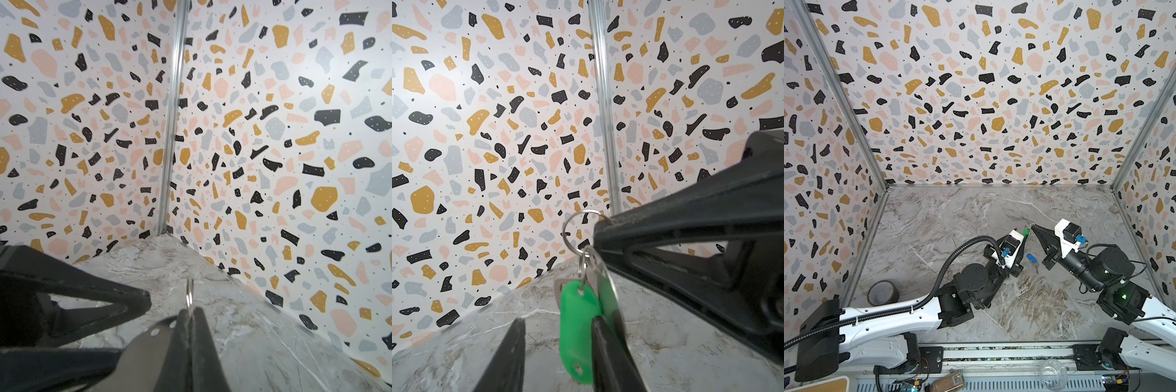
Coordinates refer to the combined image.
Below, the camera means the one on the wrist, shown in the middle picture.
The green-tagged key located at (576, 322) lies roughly 10 millimetres from the fingertips.
